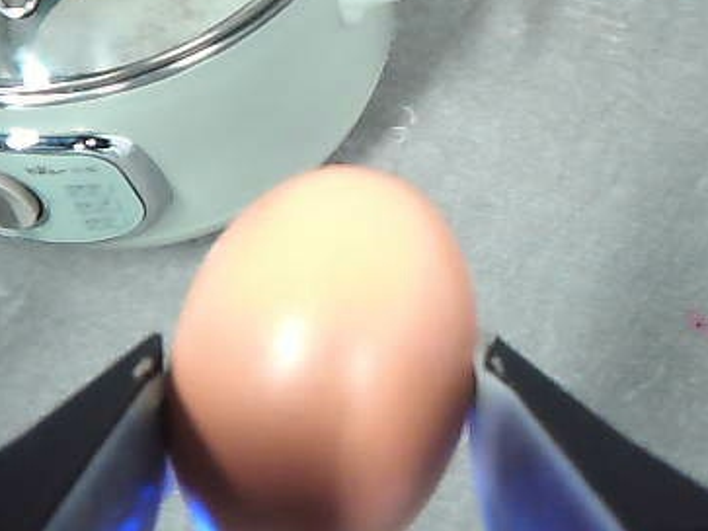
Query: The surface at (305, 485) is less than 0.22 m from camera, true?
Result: Yes
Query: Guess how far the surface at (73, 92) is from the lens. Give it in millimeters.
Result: The surface at (73, 92) sits about 287 mm away.
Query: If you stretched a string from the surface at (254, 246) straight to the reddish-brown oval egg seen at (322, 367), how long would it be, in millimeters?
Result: About 20 mm apart.
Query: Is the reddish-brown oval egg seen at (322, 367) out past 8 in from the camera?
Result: No
